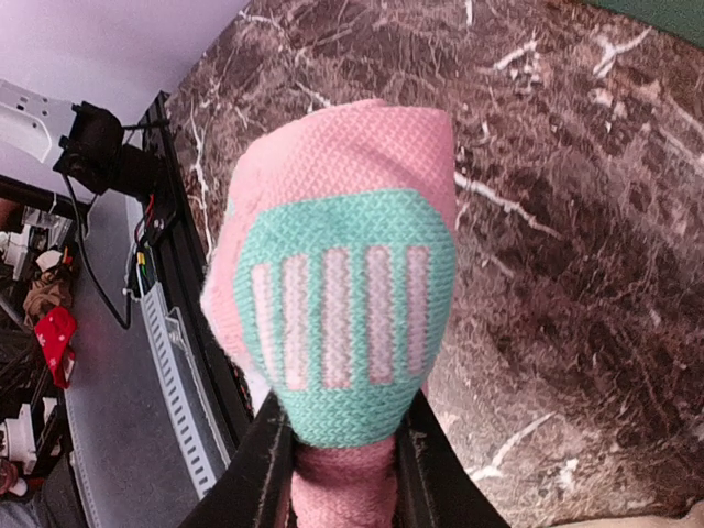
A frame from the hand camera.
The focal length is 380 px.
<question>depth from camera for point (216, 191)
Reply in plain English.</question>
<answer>Somewhere near 37.5 centimetres.</answer>
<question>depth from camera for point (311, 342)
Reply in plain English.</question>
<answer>Somewhere near 6.3 centimetres.</answer>
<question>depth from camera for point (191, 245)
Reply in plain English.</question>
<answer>Somewhere near 37.9 centimetres.</answer>
